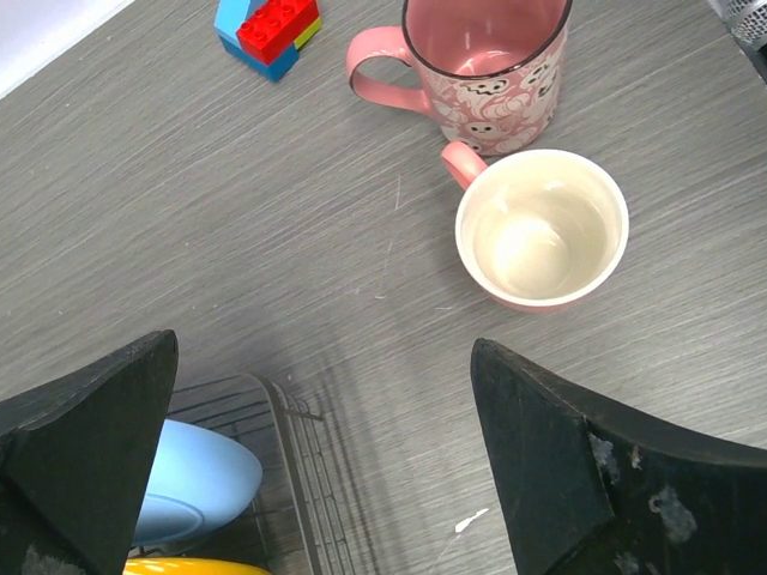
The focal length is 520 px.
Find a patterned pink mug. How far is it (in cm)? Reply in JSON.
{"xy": [481, 47], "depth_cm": 36.4}
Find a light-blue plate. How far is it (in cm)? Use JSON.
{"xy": [205, 470], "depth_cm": 29.0}
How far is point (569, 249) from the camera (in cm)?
34.3
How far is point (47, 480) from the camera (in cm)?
8.4
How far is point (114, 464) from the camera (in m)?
0.11
